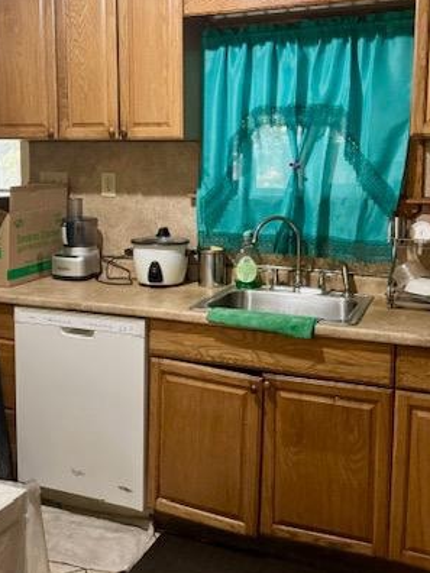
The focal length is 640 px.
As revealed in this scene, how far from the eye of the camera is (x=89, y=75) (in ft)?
8.55

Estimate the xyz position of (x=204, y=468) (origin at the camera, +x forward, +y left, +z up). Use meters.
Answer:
(2.38, 0.04, -0.65)

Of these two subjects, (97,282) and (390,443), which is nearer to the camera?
(390,443)

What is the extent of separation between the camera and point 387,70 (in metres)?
2.38

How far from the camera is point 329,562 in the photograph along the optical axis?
2391 millimetres

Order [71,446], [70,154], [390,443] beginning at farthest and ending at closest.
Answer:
[70,154] → [71,446] → [390,443]

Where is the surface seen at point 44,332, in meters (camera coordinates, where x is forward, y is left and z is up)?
(2.52, 0.67, -0.18)

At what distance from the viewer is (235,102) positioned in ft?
8.56

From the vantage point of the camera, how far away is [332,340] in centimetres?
214

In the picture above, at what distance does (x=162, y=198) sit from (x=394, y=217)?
1.04m

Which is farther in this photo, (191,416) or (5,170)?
(5,170)

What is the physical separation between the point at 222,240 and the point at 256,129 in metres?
0.51

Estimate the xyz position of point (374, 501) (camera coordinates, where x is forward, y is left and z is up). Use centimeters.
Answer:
(218, -52, -70)

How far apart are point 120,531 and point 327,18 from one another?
2.15 meters

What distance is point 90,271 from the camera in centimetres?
284

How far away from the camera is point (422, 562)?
7.11ft

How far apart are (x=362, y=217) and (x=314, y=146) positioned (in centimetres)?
34

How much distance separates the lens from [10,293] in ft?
8.50

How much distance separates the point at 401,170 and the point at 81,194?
1495 mm

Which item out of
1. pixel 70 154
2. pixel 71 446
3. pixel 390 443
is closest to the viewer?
pixel 390 443

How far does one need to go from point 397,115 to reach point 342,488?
4.48 feet

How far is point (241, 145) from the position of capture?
8.70ft
